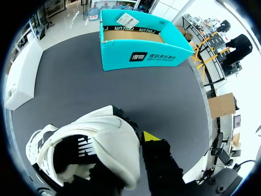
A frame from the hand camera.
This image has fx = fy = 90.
Give me the depth of the surface at (x=202, y=65). Answer in a sentence. In this image, the depth of the surface at (x=202, y=65) is roughly 132.8 cm.
Find out if the teal box near (x=138, y=55) is farther than 60 cm from the camera
(Y/N) N.
How far would I have to move to get from the surface at (x=182, y=90) to the teal box near (x=138, y=55) in a straight line? Answer in a sentence. The vector from the surface at (x=182, y=90) to the teal box near (x=138, y=55) has a length of 30.5 cm.
the depth at the surface at (x=73, y=108)? Answer in a sentence. Relative to the camera, the surface at (x=73, y=108) sits at a depth of 24.7 cm.
Is the surface at (x=182, y=90) nearer to the point the photo was taken from than the surface at (x=160, y=53)? (Y/N) N.
When you look at this picture and think about how far things are from the camera, which would you say is nearer, the surface at (x=195, y=42) or the surface at (x=174, y=148)? Answer in a sentence. Depth-wise, of the surface at (x=195, y=42) and the surface at (x=174, y=148), the nearer is the surface at (x=174, y=148).
Not the pixel distance, the real one: how far is the surface at (x=73, y=108) from the surface at (x=195, y=42)? Answer in a sentence. The 3D distance between the surface at (x=73, y=108) and the surface at (x=195, y=42) comes to 349.6 cm.
